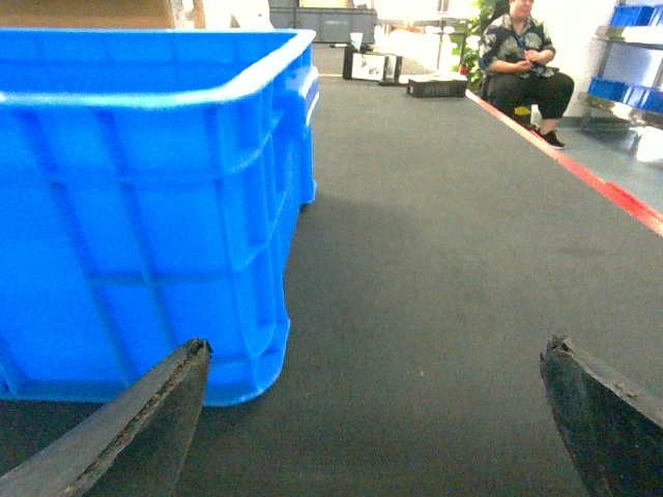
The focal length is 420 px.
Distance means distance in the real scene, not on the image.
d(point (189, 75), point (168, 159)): 13.0 inches.
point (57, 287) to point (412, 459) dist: 7.8 inches.
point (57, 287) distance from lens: 7.6 inches.
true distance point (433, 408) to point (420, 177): 15.4 inches.
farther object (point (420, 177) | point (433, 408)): Point (420, 177).
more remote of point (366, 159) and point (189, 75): Point (366, 159).
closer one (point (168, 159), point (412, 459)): Point (168, 159).
